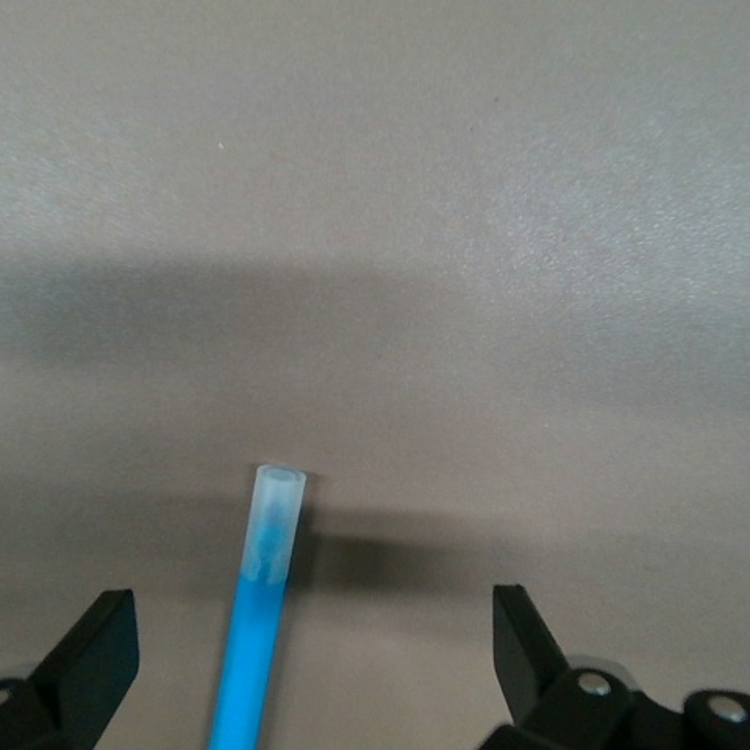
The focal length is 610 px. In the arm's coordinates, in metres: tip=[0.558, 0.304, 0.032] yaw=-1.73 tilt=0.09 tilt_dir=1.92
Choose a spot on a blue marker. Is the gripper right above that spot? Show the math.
Blue marker: at (277, 500)
Where the gripper would land: (329, 545)
Gap right in the image ≈ -0.015 m
Gap up in the image ≈ 0.017 m
Image right, in the arm's axes = (cos(yaw), sin(yaw)) = (cos(-1.73), sin(-1.73)) = (-0.159, -0.987)
Image up, in the arm's axes = (-sin(yaw), cos(yaw)) = (0.987, -0.159)
Move = gap right × image right + gap up × image up = -0.015 × (-0.159, -0.987) + 0.017 × (0.987, -0.159) = (0.019, 0.012) m
Goal = tip + move = (0.558, 0.304) + (0.019, 0.012) = (0.577, 0.316) m
Length of the move = √(0.019² + 0.012²) = 0.022 m
Lined up (within 0.02 m)? 0.022 ≥ 0.02, so no
